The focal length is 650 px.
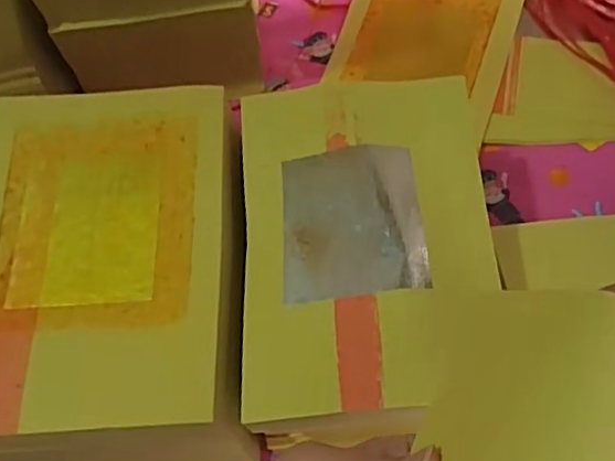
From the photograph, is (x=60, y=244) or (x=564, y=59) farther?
(x=564, y=59)

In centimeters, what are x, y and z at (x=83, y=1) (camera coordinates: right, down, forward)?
(-16.5, -17.0, 51.0)

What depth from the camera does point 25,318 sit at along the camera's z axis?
400 mm

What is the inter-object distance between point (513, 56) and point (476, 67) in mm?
37

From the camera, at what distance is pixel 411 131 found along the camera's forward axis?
1.399 ft

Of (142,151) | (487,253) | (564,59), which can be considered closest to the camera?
(487,253)

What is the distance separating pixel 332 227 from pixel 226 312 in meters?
0.08

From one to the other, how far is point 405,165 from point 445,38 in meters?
0.26

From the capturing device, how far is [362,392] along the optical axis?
342 millimetres

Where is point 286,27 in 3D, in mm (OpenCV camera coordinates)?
(-18, -199, 654)

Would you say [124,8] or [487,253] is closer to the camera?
[487,253]

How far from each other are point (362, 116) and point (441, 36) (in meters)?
0.24

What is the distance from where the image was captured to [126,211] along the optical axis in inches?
16.79

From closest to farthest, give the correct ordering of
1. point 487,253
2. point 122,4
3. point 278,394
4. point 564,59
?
1. point 278,394
2. point 487,253
3. point 122,4
4. point 564,59

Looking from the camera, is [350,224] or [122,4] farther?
[122,4]

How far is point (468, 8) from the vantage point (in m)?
0.63

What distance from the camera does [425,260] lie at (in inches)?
15.07

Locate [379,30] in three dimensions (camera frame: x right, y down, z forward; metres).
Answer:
(0.071, -0.191, 0.632)

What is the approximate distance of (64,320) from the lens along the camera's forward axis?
396 mm

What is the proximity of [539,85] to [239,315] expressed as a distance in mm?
366

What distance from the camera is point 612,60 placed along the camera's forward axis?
579 mm

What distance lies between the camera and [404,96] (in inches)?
17.28

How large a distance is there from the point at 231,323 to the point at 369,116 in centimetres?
16.3
